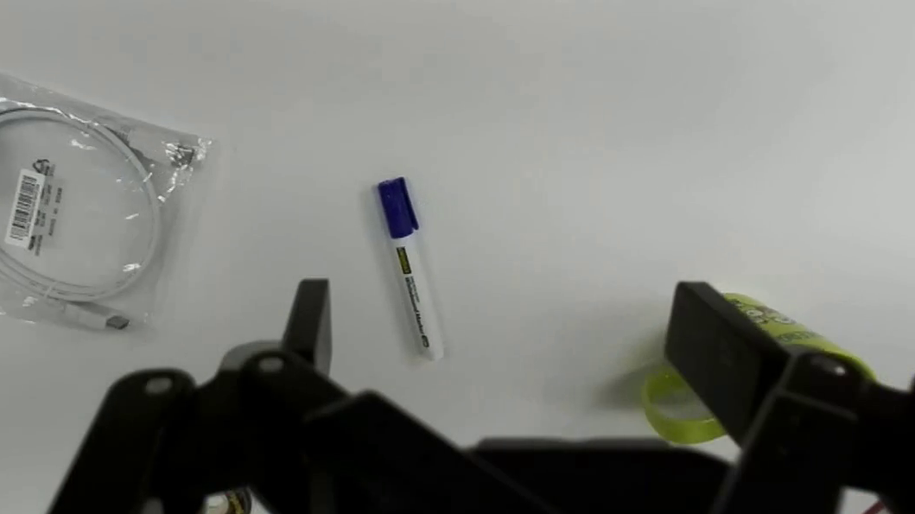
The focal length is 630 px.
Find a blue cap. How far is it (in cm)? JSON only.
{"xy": [403, 225], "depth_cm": 41.8}
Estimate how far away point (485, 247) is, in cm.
43.9
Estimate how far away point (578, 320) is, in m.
0.456
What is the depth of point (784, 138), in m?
0.428
